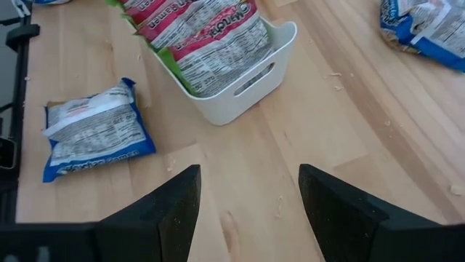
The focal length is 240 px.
Operator: If I tell a helper to swap the blue-white packet at pixel [96, 133] with the blue packet at pixel [422, 22], in which direction would they carry the blue-white packet at pixel [96, 133] across the image, left or right?
Robot: right
Operator: If tape were laid horizontally from the left edge of the picture, which would it reach using less tape, the blue packet at pixel [422, 22] or the blue-white packet at pixel [96, 133]?
Robot: the blue-white packet
